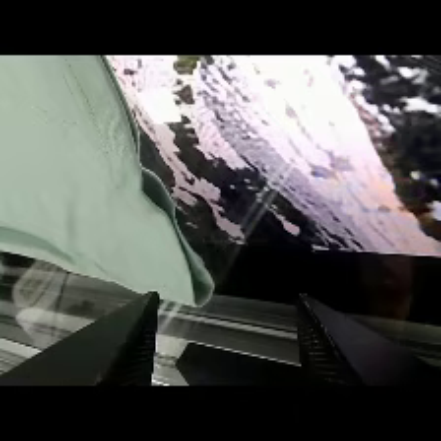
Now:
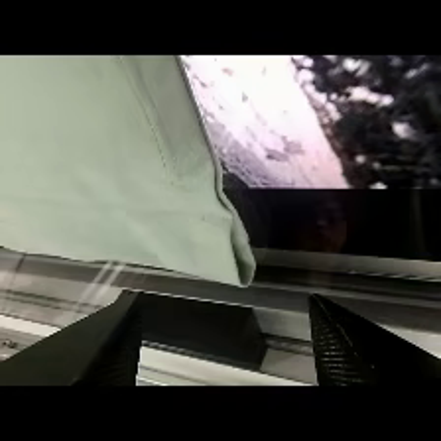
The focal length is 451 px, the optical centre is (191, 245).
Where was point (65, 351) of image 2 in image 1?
on the gripper
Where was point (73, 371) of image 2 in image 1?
on the gripper
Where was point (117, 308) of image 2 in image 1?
on the gripper
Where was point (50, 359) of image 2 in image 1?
on the gripper
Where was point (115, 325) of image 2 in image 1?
on the gripper
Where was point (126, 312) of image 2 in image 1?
on the gripper
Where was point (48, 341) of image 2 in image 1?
on the gripper
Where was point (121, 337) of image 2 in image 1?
on the gripper
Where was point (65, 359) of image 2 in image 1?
on the gripper
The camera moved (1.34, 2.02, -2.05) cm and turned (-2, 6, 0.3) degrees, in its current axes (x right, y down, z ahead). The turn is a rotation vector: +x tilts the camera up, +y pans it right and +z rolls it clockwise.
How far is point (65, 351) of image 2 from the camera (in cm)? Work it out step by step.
Match in image 1: it moves with the camera, so can't triangulate
Estimated depth ≈ 12.1 cm
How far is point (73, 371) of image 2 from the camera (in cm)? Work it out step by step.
Match in image 1: it moves with the camera, so can't triangulate
Estimated depth ≈ 12.3 cm
